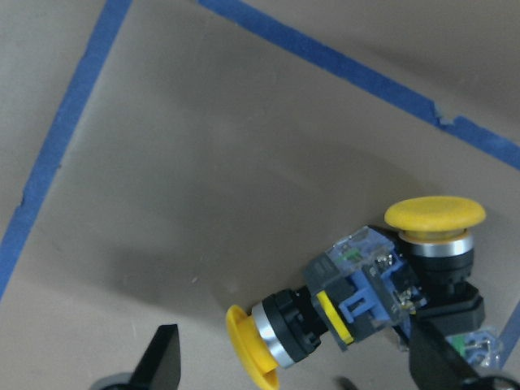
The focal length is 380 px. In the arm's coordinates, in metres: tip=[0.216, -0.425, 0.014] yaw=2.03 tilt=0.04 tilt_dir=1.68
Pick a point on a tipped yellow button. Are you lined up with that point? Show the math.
Tipped yellow button: pixel (324, 312)
Where the gripper would land: (291, 331)
Offset right in the picture ≈ 0.012 m
Offset up in the picture ≈ 0.012 m
Picture right, in the arm's axes = (cos(yaw), sin(yaw)) = (cos(2.03), sin(2.03)) = (-0.443, 0.896)
Picture up, in the arm's axes = (-sin(yaw), cos(yaw)) = (-0.896, -0.443)
Move = offset right × picture right + offset up × picture up = 0.012 × (-0.443, 0.896) + 0.012 × (-0.896, -0.443) = (-0.016, 0.005) m
New position = tip + move = (0.216, -0.425) + (-0.016, 0.005) = (0.200, -0.420) m
Distance to move = √((-0.016)² + 0.005²) = 0.017 m
Lined up (within 0.02 m)? 0.017 < 0.02, so yes
